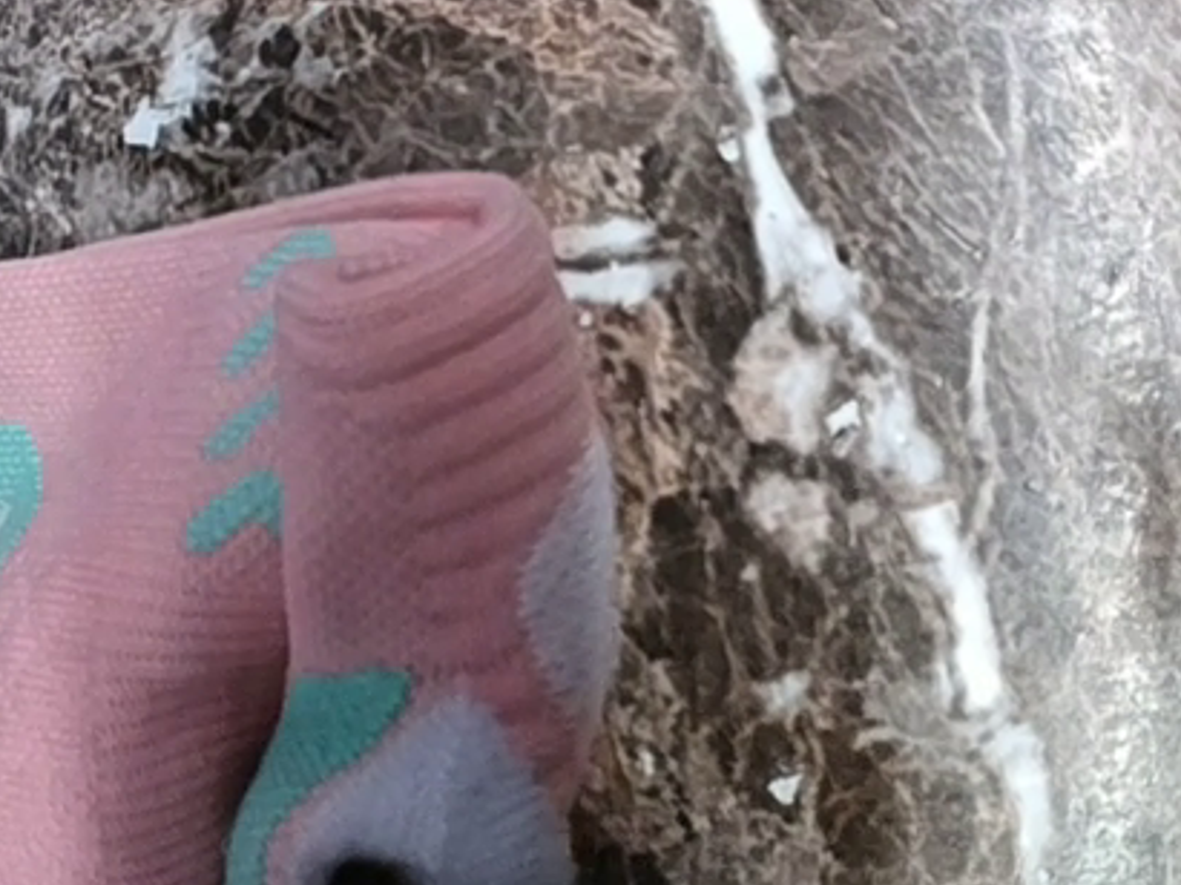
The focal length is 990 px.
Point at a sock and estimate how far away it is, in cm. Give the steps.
Pixel: (443, 461)
Endpoints: (287, 618), (616, 649)
Span in the image = √((616 - 287)² + (649 - 618)²) = 330 px
Actual span ≈ 3.3 cm
Depth = focal length · actual span / span in the image = 990 · 3.3 / 330 = 9.9 cm
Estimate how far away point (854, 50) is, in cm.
9.7
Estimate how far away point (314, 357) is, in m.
0.097
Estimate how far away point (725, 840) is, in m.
0.103
